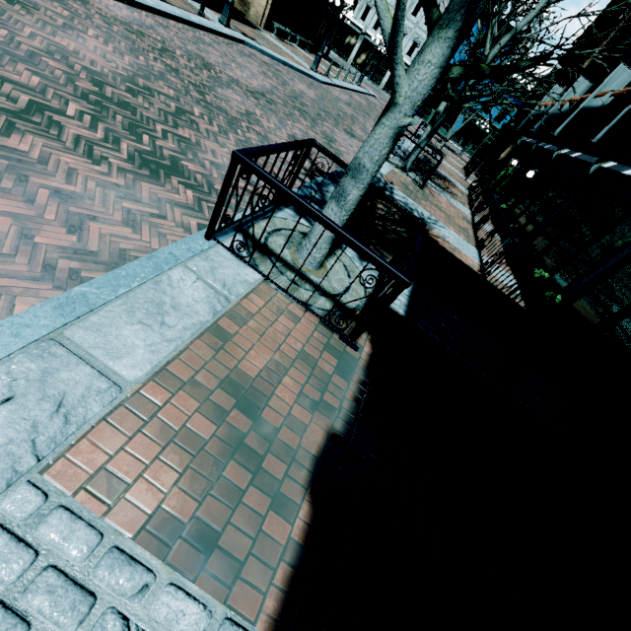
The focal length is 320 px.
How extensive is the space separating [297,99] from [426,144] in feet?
16.2

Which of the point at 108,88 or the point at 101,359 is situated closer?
the point at 101,359

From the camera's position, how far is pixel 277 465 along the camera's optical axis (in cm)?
229

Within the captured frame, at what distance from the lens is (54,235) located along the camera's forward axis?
109 inches

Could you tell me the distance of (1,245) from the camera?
2.47 m

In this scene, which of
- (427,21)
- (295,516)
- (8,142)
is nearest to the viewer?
(295,516)

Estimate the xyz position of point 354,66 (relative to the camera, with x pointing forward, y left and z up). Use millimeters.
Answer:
(39469, -4872, 31143)

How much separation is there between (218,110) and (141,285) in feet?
18.9

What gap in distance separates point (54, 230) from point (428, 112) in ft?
153

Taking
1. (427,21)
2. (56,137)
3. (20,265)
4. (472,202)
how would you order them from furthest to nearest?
(472,202)
(56,137)
(427,21)
(20,265)

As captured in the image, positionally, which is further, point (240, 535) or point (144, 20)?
point (144, 20)

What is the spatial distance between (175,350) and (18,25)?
631cm

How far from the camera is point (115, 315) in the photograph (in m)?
2.41

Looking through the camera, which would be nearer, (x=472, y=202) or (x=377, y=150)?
(x=377, y=150)

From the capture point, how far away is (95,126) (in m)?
4.12

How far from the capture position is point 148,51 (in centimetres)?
693

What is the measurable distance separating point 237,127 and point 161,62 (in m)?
2.35

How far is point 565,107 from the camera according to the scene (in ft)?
56.5

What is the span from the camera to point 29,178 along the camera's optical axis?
3.03 metres

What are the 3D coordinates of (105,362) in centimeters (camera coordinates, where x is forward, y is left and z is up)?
(214, 143, -32)

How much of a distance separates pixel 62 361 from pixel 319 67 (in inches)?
990

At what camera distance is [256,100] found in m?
8.73

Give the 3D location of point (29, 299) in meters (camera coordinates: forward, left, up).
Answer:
(2.31, 2.09, 0.12)
